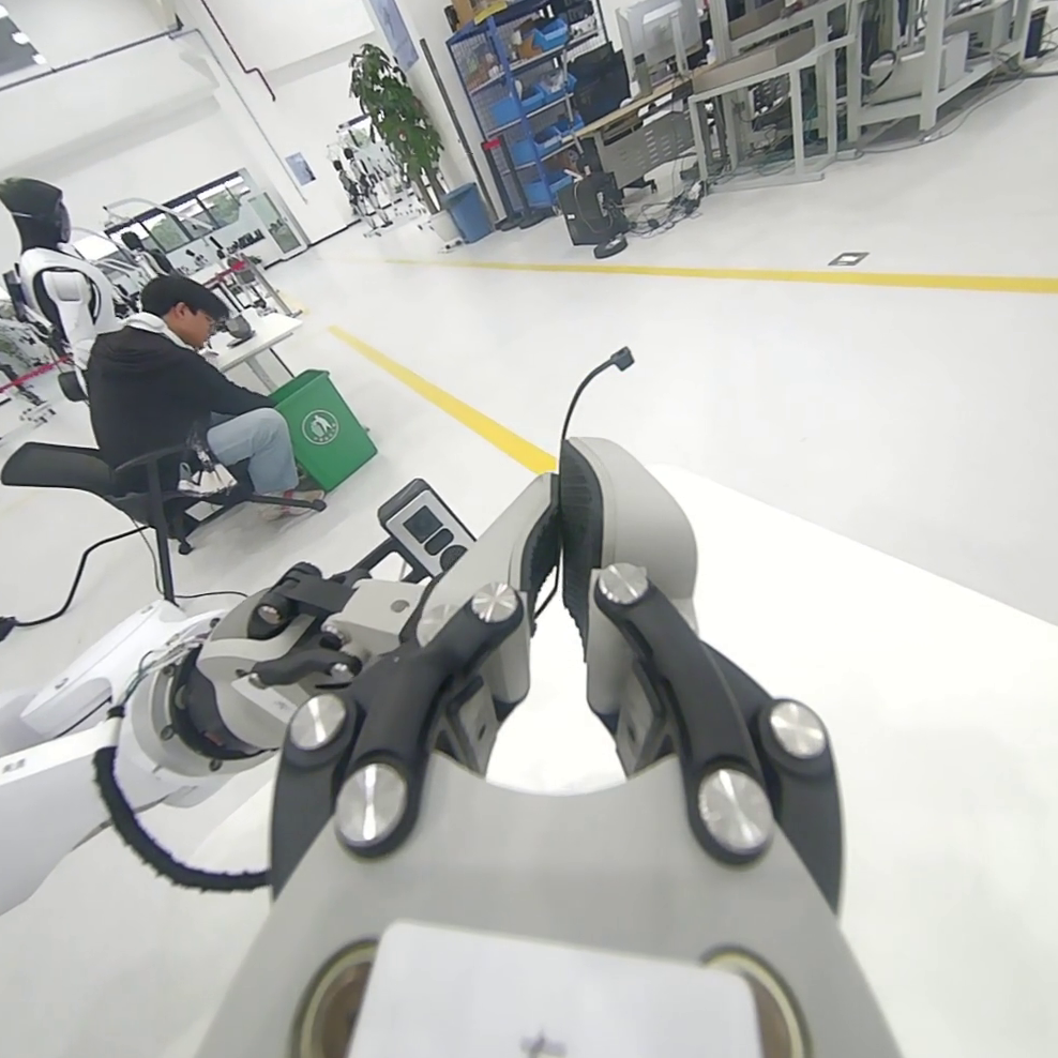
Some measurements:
> How wide does the dark green plant measure? No need to be exact. Tell me briefly.
roughly 0.5 m
> Which one is more in the foreground, the green bin or the label at (x=452, y=998)? Answer in a sentence.
It's the label.
